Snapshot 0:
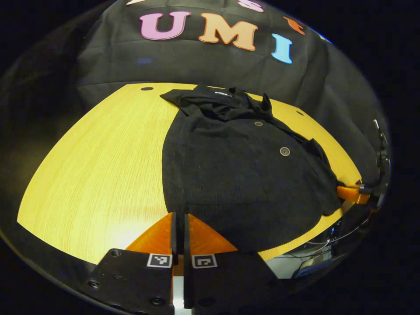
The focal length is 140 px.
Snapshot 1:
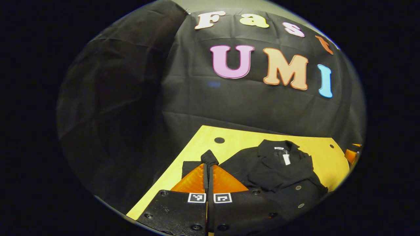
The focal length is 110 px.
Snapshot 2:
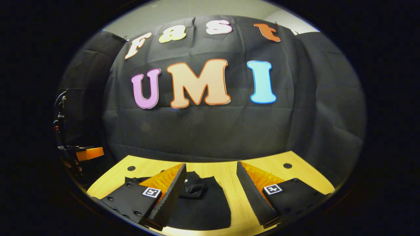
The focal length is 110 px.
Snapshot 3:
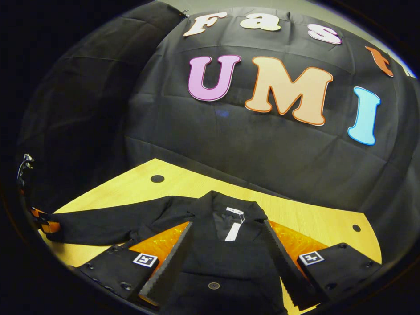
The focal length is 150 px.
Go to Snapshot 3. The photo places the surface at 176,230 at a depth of 11.9 centimetres.
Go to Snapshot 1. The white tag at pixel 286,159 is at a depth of 30.4 centimetres.
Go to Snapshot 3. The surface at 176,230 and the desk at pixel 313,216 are 47.8 centimetres apart.
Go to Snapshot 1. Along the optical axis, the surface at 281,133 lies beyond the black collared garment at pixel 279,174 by 39.6 centimetres.
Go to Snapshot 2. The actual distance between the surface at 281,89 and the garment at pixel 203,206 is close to 72.8 centimetres.
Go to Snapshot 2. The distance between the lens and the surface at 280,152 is 58.5 centimetres.
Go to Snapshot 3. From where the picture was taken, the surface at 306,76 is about 43.2 centimetres away.
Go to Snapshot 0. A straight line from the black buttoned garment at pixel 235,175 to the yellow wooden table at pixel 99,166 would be 19.6 centimetres long.
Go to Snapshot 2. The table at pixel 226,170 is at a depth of 44.8 centimetres.
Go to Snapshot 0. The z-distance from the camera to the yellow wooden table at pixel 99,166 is 15.0 centimetres.
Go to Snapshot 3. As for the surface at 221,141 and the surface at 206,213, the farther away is the surface at 221,141.
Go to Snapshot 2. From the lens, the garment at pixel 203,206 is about 24.8 centimetres away.
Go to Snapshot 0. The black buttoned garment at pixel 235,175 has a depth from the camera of 19.4 centimetres.
